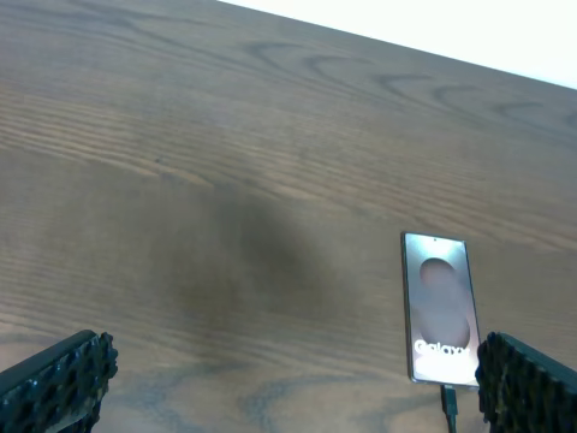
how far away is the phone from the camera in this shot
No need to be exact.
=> 16 in
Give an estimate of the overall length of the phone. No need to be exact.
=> 6 in
